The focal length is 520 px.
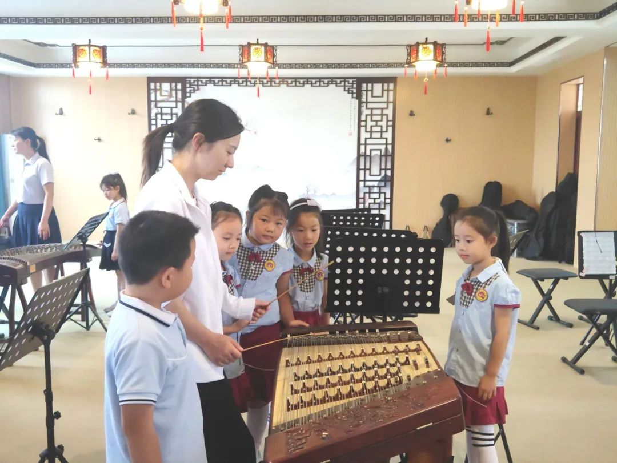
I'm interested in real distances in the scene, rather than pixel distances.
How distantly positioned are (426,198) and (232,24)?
14.7 ft

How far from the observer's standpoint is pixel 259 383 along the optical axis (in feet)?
6.93

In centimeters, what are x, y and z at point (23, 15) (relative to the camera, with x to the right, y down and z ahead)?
(-302, -229, 553)

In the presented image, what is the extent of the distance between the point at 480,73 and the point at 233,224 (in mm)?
7388

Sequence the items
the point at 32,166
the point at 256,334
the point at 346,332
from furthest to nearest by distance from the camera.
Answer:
the point at 32,166, the point at 256,334, the point at 346,332

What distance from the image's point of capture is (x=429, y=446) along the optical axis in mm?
1222

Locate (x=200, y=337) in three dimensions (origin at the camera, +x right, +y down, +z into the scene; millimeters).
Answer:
(-276, 272, 1334)

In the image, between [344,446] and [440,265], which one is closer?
[344,446]

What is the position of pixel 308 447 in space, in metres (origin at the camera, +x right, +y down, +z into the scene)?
(0.00, 0.43, 1.04)

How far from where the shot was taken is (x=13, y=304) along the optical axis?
3.81 meters

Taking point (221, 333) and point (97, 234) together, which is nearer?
point (221, 333)

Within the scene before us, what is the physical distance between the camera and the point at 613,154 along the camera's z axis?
6.41m

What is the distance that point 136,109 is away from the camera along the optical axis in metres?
8.62

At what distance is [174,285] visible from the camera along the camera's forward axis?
1189 mm

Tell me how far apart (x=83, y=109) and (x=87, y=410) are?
6.94 m

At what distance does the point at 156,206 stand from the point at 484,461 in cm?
143

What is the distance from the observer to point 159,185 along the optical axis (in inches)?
53.1

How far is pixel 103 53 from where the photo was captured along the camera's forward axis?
5.75 m

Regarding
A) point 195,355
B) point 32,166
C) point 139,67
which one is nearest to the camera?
point 195,355

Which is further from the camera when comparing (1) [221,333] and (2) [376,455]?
(1) [221,333]

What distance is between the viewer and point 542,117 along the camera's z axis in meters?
8.30

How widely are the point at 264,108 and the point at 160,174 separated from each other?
7.43 meters

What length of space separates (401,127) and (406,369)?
7.52 m
